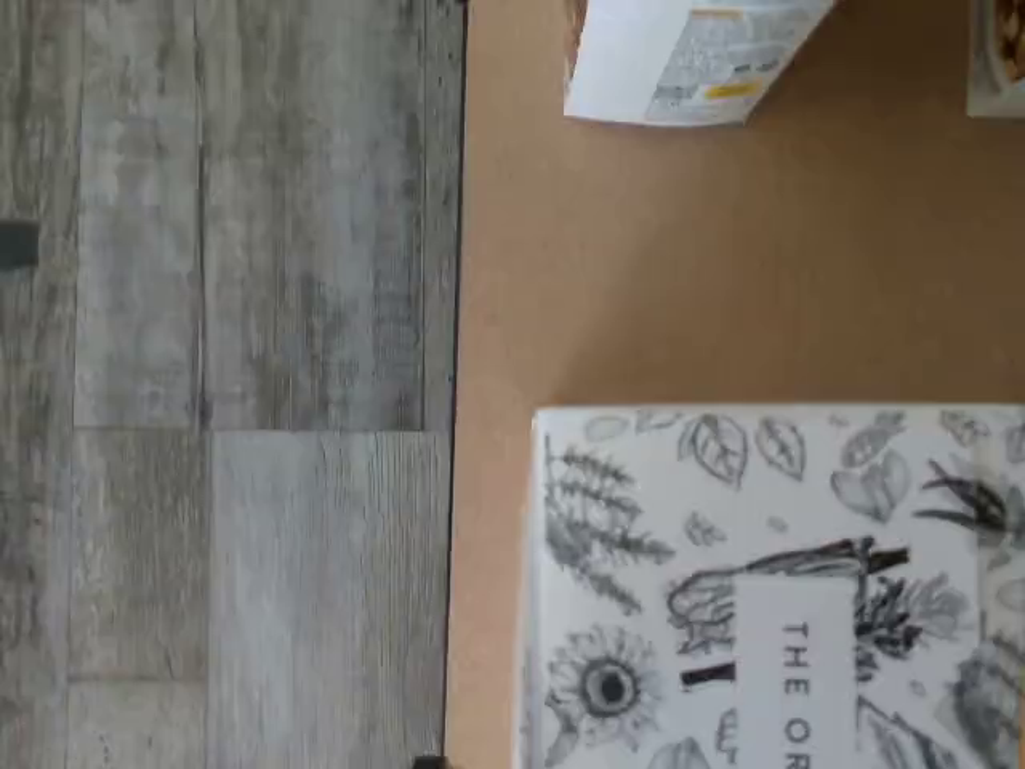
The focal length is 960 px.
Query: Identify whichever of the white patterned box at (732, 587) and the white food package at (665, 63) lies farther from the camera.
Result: the white food package
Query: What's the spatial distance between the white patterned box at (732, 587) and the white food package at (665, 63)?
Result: about 6.8 inches
